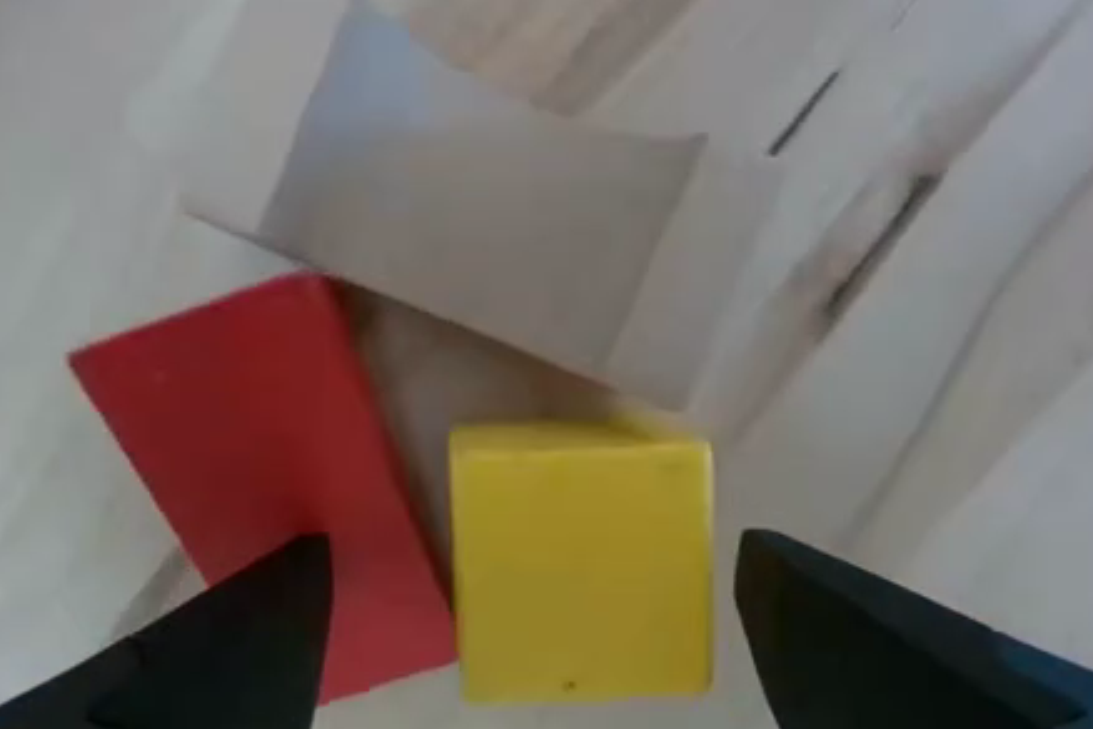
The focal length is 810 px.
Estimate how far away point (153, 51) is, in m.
0.110
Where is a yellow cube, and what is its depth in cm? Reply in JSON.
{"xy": [580, 498], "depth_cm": 8.9}
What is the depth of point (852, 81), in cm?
11.1
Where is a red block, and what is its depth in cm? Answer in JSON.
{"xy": [230, 393], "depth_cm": 9.5}
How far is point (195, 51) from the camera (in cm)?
11.0
